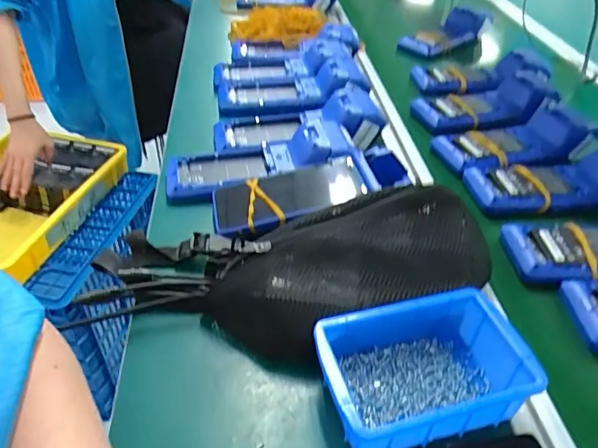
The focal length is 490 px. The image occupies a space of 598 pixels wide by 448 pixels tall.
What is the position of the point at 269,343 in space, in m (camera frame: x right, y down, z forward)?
(-0.024, 0.099, 0.402)

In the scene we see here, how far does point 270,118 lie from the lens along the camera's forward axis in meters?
0.682

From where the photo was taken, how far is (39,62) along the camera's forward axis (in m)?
1.036

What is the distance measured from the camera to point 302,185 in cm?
55.2

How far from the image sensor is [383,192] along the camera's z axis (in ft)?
1.498

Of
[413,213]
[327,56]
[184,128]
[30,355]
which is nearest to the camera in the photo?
[30,355]

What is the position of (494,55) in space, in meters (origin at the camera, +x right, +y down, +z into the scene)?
(0.450, -0.387, 1.143)

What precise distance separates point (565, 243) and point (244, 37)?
0.627 metres

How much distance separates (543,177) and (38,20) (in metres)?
0.914

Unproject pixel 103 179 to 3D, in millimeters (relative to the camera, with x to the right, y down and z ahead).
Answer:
(-407, -92, 1038)

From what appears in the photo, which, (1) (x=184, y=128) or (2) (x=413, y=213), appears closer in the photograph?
(2) (x=413, y=213)

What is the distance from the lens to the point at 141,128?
1220 millimetres

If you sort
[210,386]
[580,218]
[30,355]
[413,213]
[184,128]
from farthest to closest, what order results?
[184,128]
[580,218]
[413,213]
[210,386]
[30,355]

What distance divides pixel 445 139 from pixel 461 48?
1.471 ft

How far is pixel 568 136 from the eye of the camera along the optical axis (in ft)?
2.158

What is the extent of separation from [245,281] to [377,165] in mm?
239

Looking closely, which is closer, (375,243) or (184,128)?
(375,243)

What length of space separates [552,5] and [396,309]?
95.5 centimetres

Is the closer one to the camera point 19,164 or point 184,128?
point 19,164

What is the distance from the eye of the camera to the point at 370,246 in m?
0.427

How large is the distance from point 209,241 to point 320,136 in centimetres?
18.3

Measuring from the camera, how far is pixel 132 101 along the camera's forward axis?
1.162 m

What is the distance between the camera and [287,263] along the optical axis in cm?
41.4
